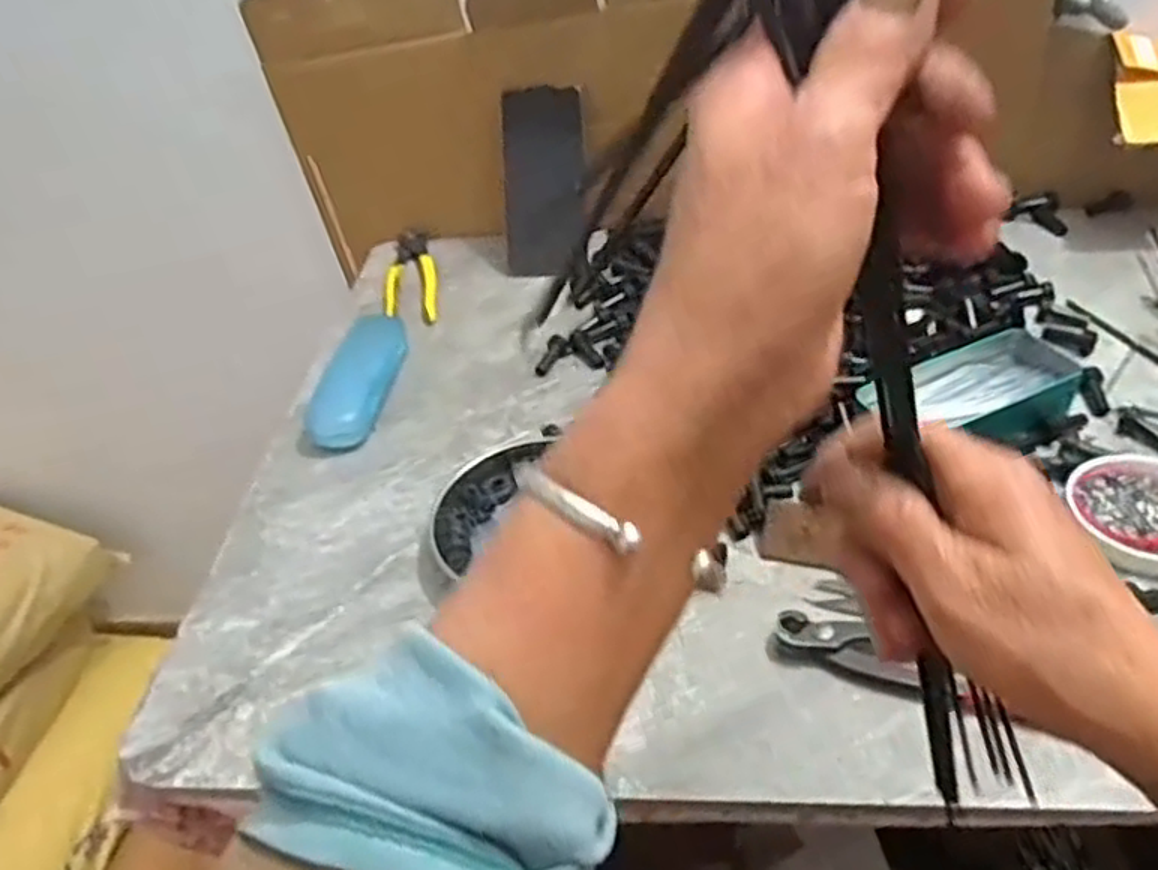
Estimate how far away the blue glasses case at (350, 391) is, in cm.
72.3
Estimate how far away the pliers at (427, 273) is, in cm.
86.1
